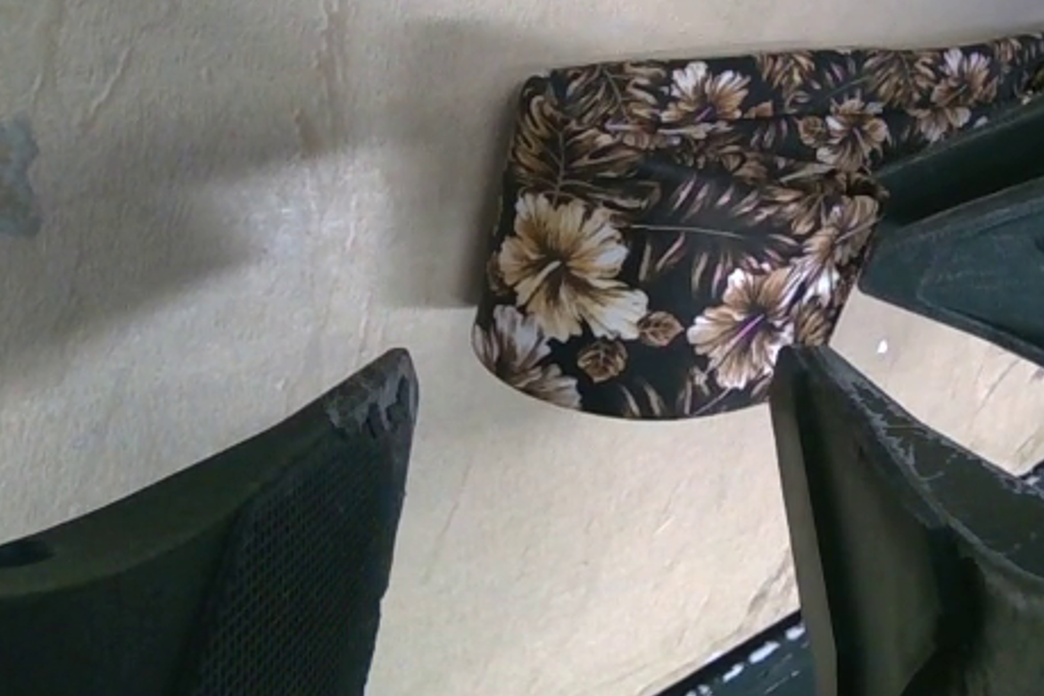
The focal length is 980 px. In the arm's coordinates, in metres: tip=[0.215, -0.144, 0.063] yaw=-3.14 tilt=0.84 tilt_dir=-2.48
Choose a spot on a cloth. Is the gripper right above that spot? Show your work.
Cloth: at (688, 212)
Where the gripper would land: (427, 257)
Gap right in the image: about 0.029 m
Gap up in the image: about 0.013 m
Image right, in the arm's axes = (cos(yaw), sin(yaw)) = (cos(-3.14), sin(-3.14)) = (-1.000, -0.002)
Image up, in the arm's axes = (-sin(yaw), cos(yaw)) = (0.002, -1.000)
Move = gap right * image right + gap up * image up = 0.029 * (-1.000, -0.002) + 0.013 * (0.002, -1.000) = (-0.029, -0.013) m
New position = tip + move = (0.215, -0.144) + (-0.029, -0.013) = (0.186, -0.157) m
Length of the move = sqrt((-0.029)^2 + (-0.013)^2) = 0.032 m
Lined up (within 0.02 m)? 0.032 >= 0.02, so no
